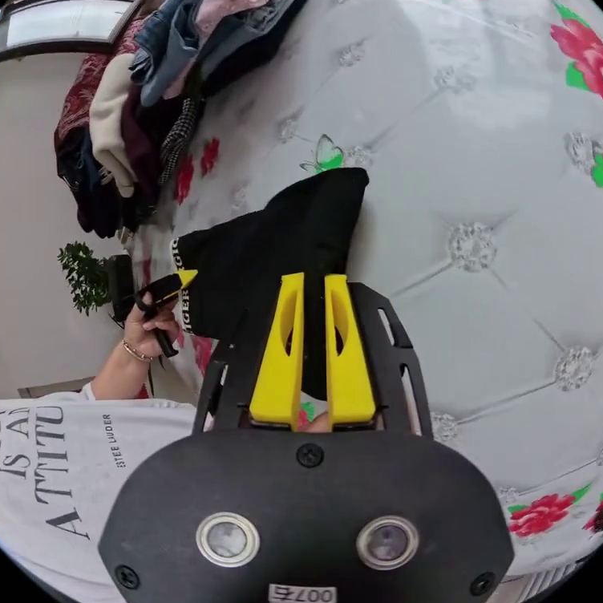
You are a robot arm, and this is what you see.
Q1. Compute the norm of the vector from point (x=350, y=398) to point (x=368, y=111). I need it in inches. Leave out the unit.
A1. 8.3

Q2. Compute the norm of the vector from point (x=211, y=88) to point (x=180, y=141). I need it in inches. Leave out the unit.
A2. 5.7

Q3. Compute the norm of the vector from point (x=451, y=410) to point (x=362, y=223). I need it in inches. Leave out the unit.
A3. 6.4

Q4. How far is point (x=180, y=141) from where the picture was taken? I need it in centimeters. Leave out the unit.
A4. 38.4

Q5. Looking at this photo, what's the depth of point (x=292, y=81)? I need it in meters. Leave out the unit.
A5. 0.191

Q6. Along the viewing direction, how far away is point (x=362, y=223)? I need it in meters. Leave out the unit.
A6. 0.169

